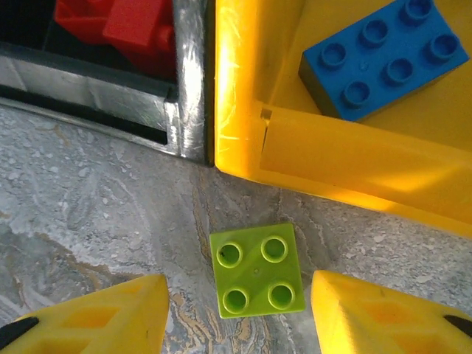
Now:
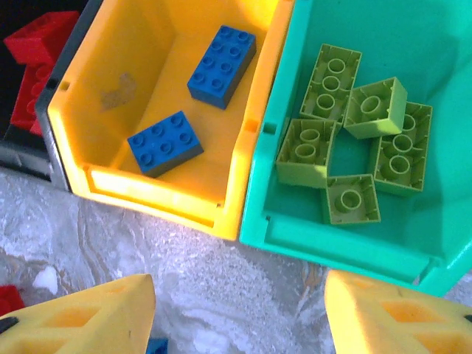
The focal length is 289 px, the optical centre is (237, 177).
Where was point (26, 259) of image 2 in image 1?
[112, 271]
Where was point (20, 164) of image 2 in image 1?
[93, 106]
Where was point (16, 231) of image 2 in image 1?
[87, 223]
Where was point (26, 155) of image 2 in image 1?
[112, 85]
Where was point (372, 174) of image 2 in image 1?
out of view
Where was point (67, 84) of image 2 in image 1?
out of view
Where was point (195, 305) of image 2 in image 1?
out of view
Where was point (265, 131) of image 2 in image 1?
out of view
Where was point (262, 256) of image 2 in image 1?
out of view
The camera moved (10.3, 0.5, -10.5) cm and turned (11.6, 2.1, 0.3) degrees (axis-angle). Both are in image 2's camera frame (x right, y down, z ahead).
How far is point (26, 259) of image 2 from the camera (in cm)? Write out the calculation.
In image 1: (112, 271)
Lens distortion: small
Corrected for the turn = (112, 271) rotated by (-11.6, -2.1, -0.3) degrees = (87, 345)
Disparity in y = 345 - 259 = 86 px
Pixels from centre = 345 - 177 = 168 px
Depth = (focal length · move down - pixels from centre · move ahead) / disparity = (289 · 0.5 - 168 · (-10.5)) / 86 = (144.5 - (-1764)) / 86 = 1908.5 / 86 = 22.2 cm
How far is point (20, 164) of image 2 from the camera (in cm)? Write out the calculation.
In image 1: (93, 106)
Lens distortion: small
Corrected for the turn = (93, 106) rotated by (-11.6, -2.1, -0.3) degrees = (84, 166)
Disparity in x = 84 - 20 = 64 px
Pixels from centre = 84 - 237 = -153 px
Depth = (focal length · move right - pixels from centre · move ahead) / disparity = (289 · 10.3 - (-153) · (-10.5)) / 64 = (2976.7 - 1606.5) / 64 = 1370.2 / 64 = 21.4 cm
